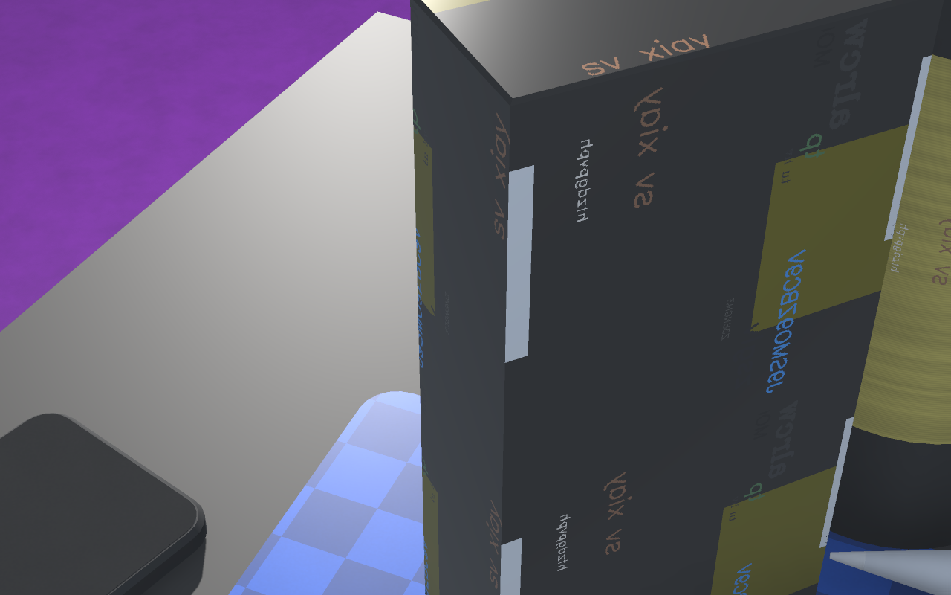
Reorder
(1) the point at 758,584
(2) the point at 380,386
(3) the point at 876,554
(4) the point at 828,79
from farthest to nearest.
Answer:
1. (2) the point at 380,386
2. (3) the point at 876,554
3. (1) the point at 758,584
4. (4) the point at 828,79

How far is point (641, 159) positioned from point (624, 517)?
0.305 feet

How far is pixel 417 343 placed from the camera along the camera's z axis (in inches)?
19.41

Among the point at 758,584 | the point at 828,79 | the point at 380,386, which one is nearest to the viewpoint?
the point at 828,79

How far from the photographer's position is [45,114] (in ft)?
7.243

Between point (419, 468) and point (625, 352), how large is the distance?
0.517 feet

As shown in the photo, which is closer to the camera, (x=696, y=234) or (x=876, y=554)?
(x=696, y=234)

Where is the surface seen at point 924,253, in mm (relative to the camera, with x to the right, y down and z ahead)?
(104, -10, 367)

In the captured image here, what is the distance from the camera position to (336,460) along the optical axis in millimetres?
453

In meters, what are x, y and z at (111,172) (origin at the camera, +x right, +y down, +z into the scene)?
(-0.484, -0.165, 2.100)

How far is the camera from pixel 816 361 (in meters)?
0.334

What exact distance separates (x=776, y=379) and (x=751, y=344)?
0.015 metres

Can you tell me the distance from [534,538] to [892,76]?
0.383ft

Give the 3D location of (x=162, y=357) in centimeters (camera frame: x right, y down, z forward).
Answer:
(-9.7, 1.8, 48.8)

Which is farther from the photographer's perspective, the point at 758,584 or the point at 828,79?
the point at 758,584

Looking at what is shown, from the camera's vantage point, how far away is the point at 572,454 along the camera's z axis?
1.036 ft

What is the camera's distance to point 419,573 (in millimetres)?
421

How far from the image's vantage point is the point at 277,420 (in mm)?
466

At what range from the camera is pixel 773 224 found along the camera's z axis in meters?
0.302

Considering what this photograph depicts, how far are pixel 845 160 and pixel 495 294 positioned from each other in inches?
2.86

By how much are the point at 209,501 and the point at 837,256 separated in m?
0.203

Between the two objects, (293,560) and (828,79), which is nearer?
(828,79)

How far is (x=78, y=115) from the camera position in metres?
2.206
